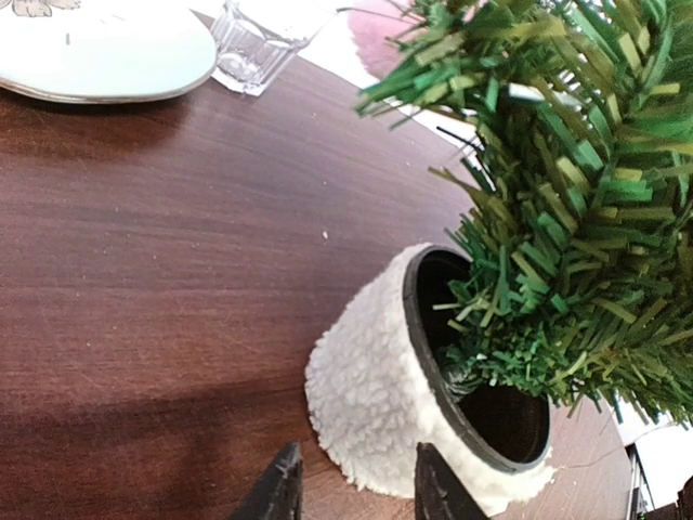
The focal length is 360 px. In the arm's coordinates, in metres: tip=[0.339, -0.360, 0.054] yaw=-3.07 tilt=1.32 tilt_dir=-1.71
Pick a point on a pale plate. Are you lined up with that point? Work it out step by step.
Pale plate: pixel (70, 51)
Spot straight below the gripper: (282, 482)
Offset right in the image: about -0.191 m
Offset up in the image: about 0.152 m
Image right, in the arm's axes = (cos(yaw), sin(yaw)) = (cos(-3.07), sin(-3.07)) = (-0.997, -0.072)
Image up, in the arm's axes = (-sin(yaw), cos(yaw)) = (0.072, -0.997)
Move = offset right * image right + offset up * image up = -0.191 * (-0.997, -0.072) + 0.152 * (0.072, -0.997) = (0.201, -0.138) m
New position = tip + move = (0.339, -0.360) + (0.201, -0.138) = (0.540, -0.498) m
Length of the move = sqrt(0.201^2 + (-0.138)^2) = 0.244 m
Lined up (within 0.02 m)? 0.244 >= 0.02, so no
